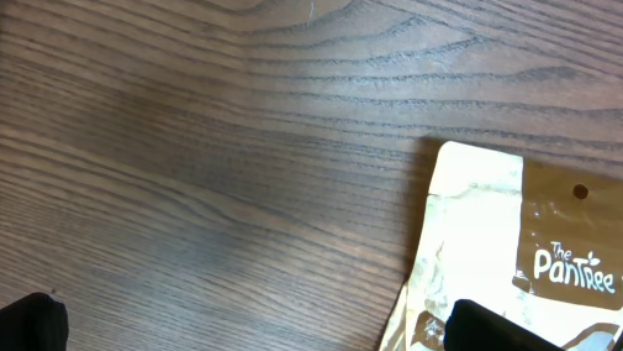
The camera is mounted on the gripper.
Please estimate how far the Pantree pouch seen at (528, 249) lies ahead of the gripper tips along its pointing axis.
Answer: 8.7 cm
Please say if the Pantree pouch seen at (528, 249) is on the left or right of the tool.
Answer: Right
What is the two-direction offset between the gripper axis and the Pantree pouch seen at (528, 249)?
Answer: 13.5 cm to the right, then 4.5 cm down
